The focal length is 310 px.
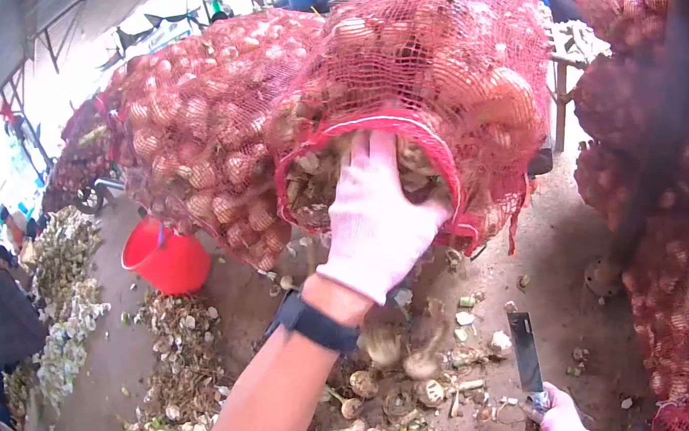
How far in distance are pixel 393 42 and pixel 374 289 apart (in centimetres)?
21.7

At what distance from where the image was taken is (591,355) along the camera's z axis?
1.602 ft

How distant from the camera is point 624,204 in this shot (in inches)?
19.06

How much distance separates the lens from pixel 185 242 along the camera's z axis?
0.956m

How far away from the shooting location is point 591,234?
69.4cm

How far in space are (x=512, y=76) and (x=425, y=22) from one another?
3.42 inches

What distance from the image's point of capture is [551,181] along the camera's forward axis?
0.925 metres

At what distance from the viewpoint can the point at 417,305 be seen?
0.745 meters

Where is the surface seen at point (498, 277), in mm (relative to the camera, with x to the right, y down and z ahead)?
(392, 160, 723)

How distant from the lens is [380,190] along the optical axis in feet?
0.736

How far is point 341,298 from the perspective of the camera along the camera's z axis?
0.208m

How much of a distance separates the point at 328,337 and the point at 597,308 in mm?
734

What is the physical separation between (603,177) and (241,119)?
0.764 m

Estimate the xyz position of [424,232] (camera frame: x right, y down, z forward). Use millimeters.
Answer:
(58, 12, 223)

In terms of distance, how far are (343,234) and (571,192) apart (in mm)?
949

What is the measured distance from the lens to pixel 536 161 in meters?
0.326

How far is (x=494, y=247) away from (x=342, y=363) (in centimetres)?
51.7

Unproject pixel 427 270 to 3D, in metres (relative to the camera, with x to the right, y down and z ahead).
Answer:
(0.221, 0.148, 0.812)
